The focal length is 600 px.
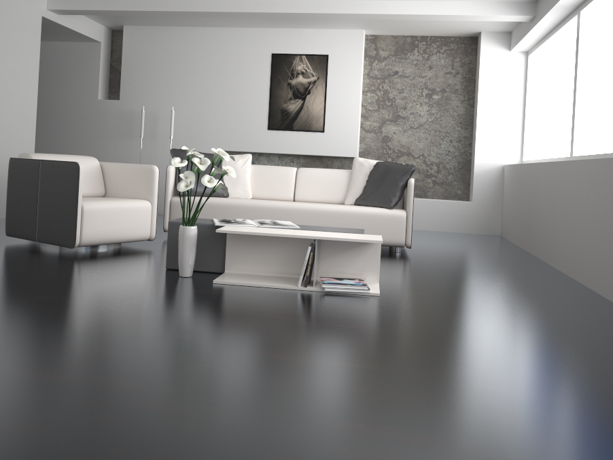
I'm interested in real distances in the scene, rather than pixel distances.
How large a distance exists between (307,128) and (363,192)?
91.2 inches

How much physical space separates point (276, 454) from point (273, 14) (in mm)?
5608

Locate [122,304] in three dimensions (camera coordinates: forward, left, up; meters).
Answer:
(2.94, 0.89, -0.35)

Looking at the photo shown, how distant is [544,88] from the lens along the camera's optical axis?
7.18 meters

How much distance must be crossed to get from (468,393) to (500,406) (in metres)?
0.12

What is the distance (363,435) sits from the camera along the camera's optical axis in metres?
1.67

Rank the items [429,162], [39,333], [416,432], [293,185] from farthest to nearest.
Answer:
1. [429,162]
2. [293,185]
3. [39,333]
4. [416,432]

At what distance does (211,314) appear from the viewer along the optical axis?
2.84 m

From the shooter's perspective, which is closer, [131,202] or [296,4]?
[131,202]

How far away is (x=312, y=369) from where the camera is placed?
7.11 ft

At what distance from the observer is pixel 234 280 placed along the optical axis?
3570mm

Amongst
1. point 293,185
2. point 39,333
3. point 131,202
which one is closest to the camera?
point 39,333

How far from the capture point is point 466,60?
7534 millimetres

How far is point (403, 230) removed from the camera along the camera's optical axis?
5.23 meters

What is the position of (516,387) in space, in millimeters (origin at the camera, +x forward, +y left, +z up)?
(2104, -710, -529)

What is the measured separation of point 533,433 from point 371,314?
51.6 inches

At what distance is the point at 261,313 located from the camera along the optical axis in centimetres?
291

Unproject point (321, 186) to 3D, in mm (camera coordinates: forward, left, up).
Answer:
(5850, -143, 428)

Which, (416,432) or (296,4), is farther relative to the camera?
(296,4)

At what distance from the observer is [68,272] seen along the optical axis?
11.9 feet

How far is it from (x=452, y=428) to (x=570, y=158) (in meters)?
4.21

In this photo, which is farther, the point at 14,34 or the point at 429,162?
the point at 429,162

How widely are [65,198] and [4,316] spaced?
1784 mm
